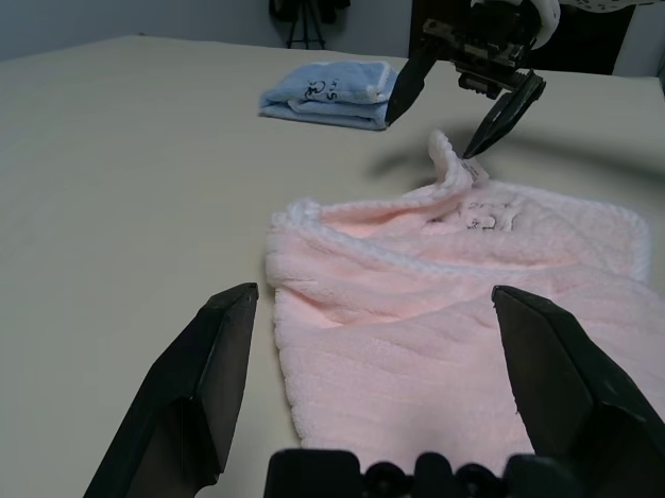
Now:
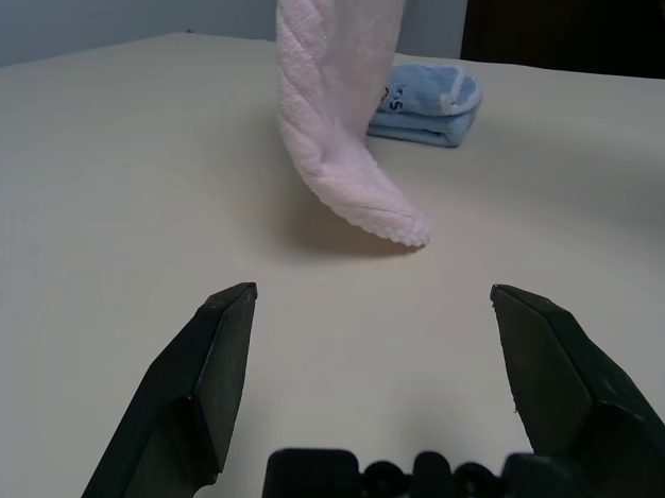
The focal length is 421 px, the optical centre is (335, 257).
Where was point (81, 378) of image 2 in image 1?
[71, 323]
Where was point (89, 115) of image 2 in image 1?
[44, 114]
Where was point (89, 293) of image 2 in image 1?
[68, 263]
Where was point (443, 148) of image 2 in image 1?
[373, 131]
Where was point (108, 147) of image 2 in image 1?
[67, 142]
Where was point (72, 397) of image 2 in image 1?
[66, 336]
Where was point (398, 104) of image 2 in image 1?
[334, 95]
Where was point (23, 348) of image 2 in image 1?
[17, 306]
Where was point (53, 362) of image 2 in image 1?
[45, 314]
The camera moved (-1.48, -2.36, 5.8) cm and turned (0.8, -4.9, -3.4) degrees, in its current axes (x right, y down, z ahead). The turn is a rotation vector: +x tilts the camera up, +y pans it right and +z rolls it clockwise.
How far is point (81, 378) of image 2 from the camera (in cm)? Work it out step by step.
In image 1: (71, 323)
Lens distortion: small
With the camera's turn undone = (71, 323) rotated by (-0.8, 4.9, 3.4) degrees = (115, 312)
Shift in y = 312 - 378 = -66 px
Pixels from centre = 312 - 257 = 55 px
Depth = (focal length * move down - pixels from centre * move ahead) / shift = (421 * (-2.36) - 55 * 5.8) / (-66) = (-993.56 - 319) / (-66) = -1312.56 / (-66) = 19.9 cm
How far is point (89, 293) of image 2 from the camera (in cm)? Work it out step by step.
In image 1: (68, 263)
Lens distortion: small
With the camera's turn undone = (68, 263) rotated by (-0.8, 4.9, 3.4) degrees = (116, 254)
Shift in y = 254 - 293 = -39 px
Pixels from centre = 254 - 257 = -3 px
Depth = (focal length * move down - pixels from centre * move ahead) / shift = (421 * (-2.36) - (-3) * 5.8) / (-39) = (-993.56 - (-17.4)) / (-39) = -976.16 / (-39) = 25.0 cm
